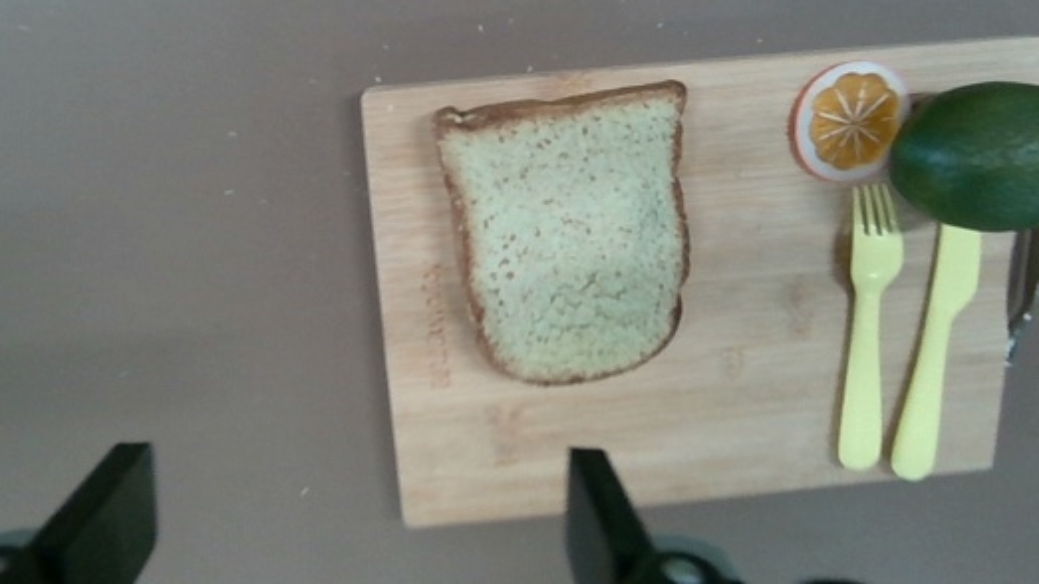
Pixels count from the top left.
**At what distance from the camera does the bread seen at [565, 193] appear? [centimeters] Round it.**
around 36 centimetres

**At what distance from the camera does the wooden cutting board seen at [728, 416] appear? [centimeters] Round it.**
around 41 centimetres

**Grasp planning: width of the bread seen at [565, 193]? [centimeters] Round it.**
around 11 centimetres

